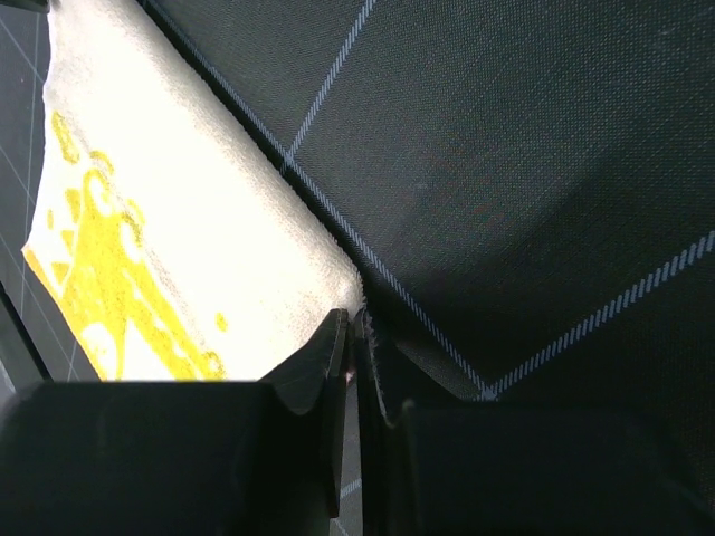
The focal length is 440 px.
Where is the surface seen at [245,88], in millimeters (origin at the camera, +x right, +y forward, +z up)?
(-43, 165, 68)

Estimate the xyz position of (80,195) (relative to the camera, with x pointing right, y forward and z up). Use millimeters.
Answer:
(-170, 265, 44)

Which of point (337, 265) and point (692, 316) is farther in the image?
point (337, 265)

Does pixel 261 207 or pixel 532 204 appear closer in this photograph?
pixel 532 204

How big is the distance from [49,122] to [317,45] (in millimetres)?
215

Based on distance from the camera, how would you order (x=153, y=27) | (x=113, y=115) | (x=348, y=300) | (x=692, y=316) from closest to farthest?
(x=692, y=316) < (x=348, y=300) < (x=153, y=27) < (x=113, y=115)

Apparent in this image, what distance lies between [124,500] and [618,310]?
0.355ft

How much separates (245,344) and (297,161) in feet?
0.284

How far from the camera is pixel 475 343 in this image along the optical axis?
0.130m

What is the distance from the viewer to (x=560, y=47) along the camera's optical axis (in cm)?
9.9

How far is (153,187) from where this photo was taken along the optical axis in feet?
0.689

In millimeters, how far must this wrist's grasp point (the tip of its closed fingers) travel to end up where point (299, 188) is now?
52

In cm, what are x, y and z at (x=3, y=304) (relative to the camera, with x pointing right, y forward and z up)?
(-39.5, 48.1, -4.1)

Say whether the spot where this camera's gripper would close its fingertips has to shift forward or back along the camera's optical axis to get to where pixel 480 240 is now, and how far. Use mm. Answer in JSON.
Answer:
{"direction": "back", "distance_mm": 28}

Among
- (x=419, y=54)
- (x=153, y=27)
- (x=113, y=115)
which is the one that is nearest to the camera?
(x=419, y=54)

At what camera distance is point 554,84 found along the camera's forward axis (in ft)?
0.333

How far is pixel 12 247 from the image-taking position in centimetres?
41.2

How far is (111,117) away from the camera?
0.220m

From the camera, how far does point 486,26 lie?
0.353 ft

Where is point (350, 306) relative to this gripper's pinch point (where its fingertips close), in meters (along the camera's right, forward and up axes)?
(0.000, 0.001, 0.005)

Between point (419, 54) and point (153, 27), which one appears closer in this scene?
point (419, 54)

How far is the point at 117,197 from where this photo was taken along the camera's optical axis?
236 mm

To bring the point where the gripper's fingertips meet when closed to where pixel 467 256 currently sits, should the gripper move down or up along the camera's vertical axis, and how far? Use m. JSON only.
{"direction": "up", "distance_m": 0.021}

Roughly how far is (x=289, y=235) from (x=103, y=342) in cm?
21.6

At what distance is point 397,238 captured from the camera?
0.139m

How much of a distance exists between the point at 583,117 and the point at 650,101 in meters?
0.013

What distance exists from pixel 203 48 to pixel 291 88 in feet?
0.171
